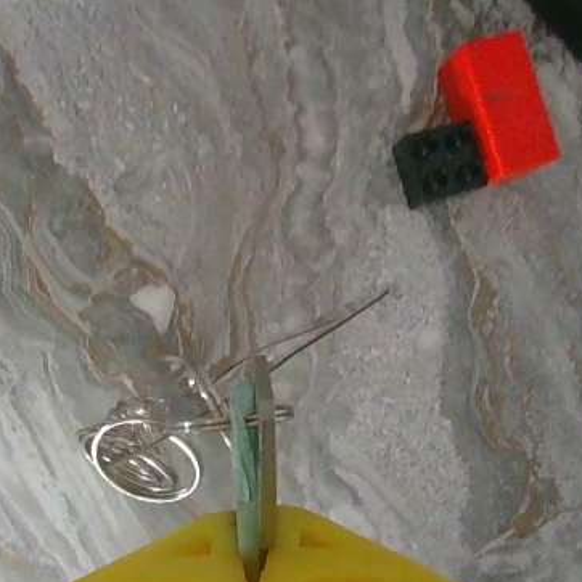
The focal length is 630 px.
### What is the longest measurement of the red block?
61 mm

